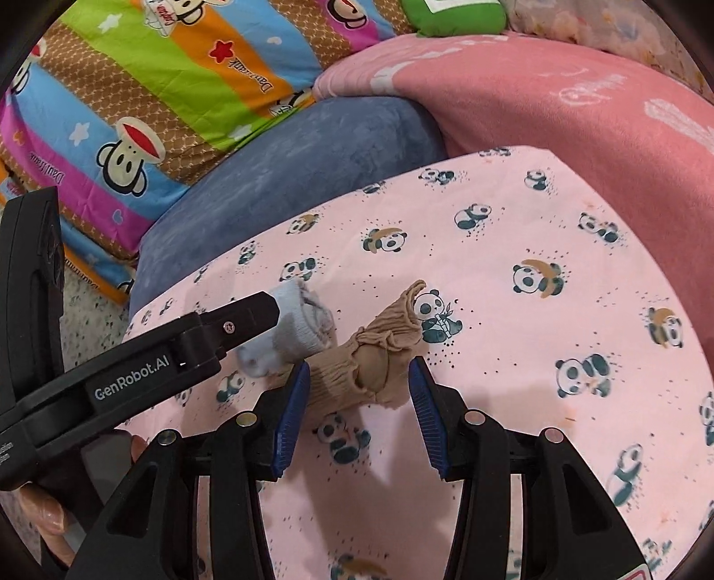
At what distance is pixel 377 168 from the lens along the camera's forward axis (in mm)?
457

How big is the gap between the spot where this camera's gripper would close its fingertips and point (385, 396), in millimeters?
20

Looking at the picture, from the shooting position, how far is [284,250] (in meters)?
0.253

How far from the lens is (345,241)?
22.5 cm

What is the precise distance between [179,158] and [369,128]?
1.651ft

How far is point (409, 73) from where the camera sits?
0.369m

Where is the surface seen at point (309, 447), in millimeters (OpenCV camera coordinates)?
(-28, 86, 143)

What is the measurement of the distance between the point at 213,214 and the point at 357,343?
0.412 meters

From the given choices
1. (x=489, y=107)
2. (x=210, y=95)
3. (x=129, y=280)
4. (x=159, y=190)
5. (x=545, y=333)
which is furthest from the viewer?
(x=129, y=280)

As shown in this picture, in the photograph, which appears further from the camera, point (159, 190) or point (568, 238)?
point (159, 190)

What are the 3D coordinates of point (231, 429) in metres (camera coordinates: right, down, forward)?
(-0.038, 0.039, 0.071)

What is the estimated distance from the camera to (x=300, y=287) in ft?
0.555

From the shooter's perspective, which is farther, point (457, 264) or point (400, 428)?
point (457, 264)

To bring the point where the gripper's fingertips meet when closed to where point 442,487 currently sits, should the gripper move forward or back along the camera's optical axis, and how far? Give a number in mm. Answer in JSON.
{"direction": "back", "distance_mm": 22}

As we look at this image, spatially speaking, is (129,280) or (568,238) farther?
(129,280)

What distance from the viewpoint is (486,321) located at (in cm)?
14.6

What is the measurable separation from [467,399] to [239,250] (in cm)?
27.6

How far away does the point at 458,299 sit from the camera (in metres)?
0.160

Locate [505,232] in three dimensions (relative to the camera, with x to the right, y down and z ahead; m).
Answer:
(0.103, -0.048, 0.171)

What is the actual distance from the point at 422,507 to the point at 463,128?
0.472 meters

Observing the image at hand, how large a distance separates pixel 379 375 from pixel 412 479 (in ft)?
0.189

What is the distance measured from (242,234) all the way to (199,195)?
31.1 cm

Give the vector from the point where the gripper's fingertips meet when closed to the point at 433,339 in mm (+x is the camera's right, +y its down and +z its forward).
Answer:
(42, -14, 23)

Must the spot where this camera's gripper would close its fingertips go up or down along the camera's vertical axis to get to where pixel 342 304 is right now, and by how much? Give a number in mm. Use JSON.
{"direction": "up", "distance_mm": 34}

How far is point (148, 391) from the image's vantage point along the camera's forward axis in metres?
0.064

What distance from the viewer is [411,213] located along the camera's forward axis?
215 millimetres

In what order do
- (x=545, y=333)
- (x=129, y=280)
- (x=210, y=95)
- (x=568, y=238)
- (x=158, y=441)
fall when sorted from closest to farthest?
(x=158, y=441)
(x=545, y=333)
(x=568, y=238)
(x=210, y=95)
(x=129, y=280)
